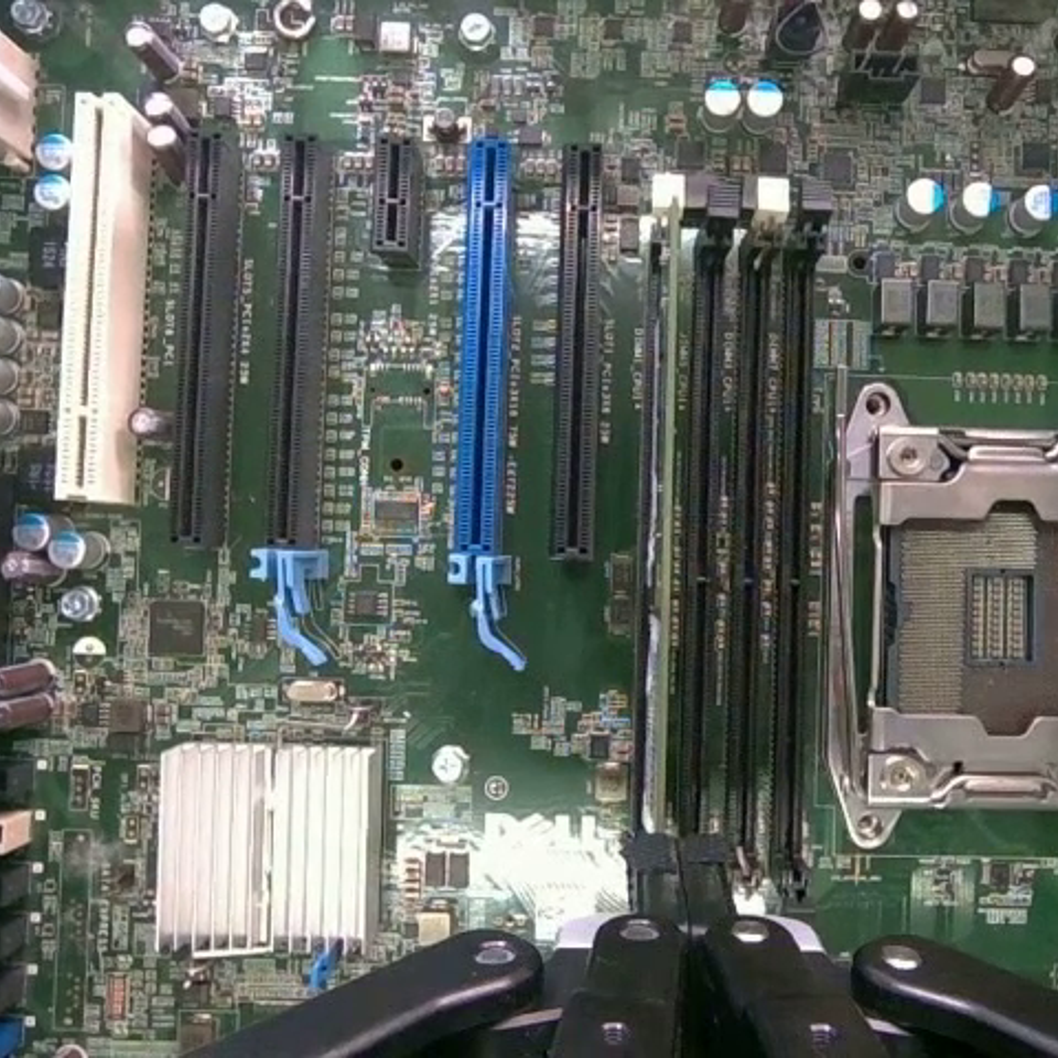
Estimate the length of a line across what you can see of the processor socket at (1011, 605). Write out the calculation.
Actual size ≈ 8.4 cm
Endpoints: (1009, 807), (1014, 432)
Size in pixels = √((1014 − 1009)² + (807 − 432)²) = 375 px
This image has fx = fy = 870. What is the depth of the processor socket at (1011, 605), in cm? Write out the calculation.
Distance from the camera = focal length × actual size / size in pixels = 870 × 8.4 / 375 = 19.5 cm
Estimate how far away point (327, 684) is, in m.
0.194
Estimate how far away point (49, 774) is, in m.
0.192
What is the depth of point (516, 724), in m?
0.195
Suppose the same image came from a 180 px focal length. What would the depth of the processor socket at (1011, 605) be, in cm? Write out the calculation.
Distance from the camera = focal length × actual size / size in pixels = 180 × 8.4 / 375 = 4.0 cm
